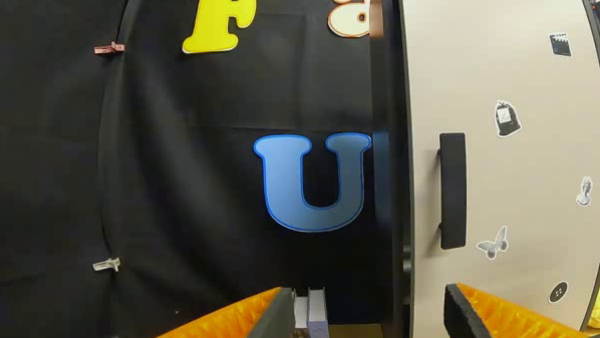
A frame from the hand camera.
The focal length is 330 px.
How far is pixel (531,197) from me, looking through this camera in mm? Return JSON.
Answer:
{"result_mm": 367}
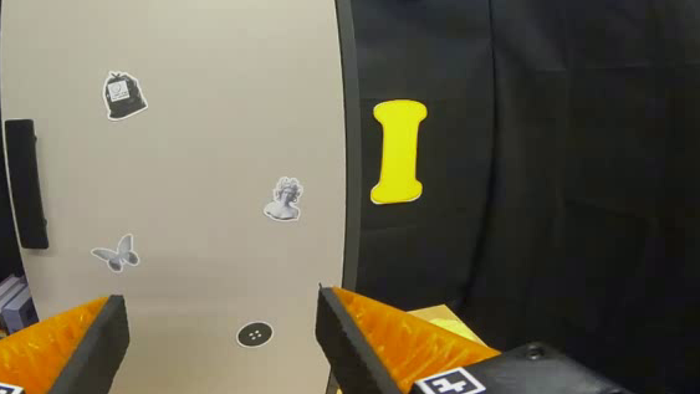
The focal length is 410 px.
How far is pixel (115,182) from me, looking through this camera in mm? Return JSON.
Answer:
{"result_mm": 334}
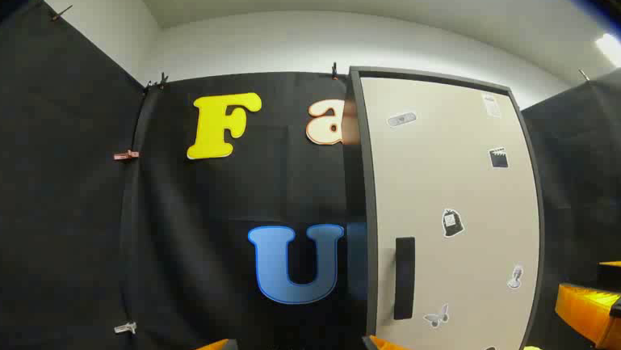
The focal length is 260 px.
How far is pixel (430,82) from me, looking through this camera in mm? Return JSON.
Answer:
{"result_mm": 493}
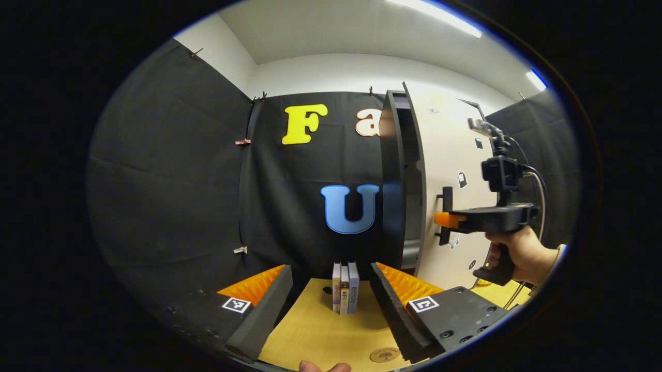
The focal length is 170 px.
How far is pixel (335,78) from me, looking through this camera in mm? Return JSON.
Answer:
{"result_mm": 1000}
